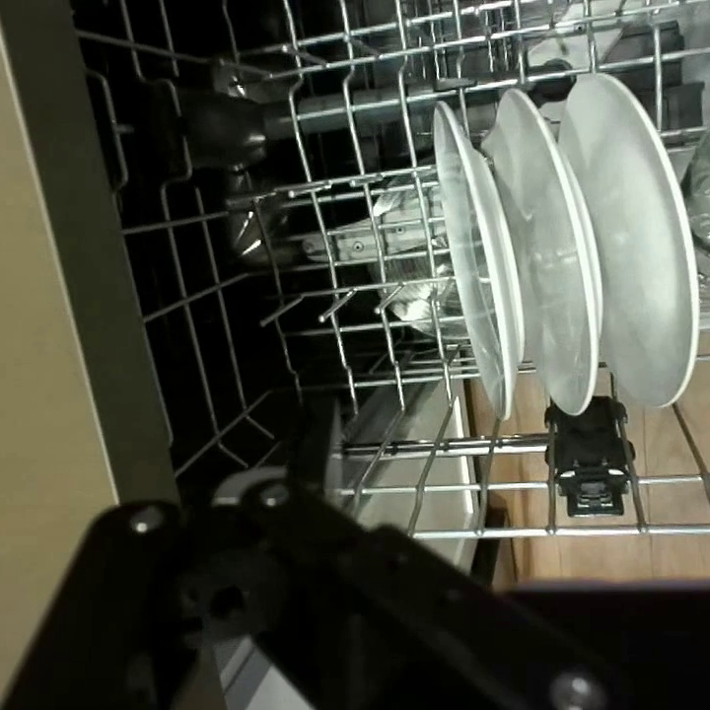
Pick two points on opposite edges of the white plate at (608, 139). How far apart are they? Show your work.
Actual span ≈ 18.2 cm
Edges: (600, 75), (669, 403)
Apparent span = √((669 - 600)² + (403 - 75)²) = 335 px
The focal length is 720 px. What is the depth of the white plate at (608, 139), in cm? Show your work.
Depth = focal length × actual span / apparent span = 720 × 18.2 / 335 = 39.1 cm
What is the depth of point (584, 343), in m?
0.381
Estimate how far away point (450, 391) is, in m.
0.593
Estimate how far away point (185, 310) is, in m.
0.508
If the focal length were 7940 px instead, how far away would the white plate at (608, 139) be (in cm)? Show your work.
Depth = focal length × actual span / apparent span = 7940 × 18.2 / 335 = 431.4 cm
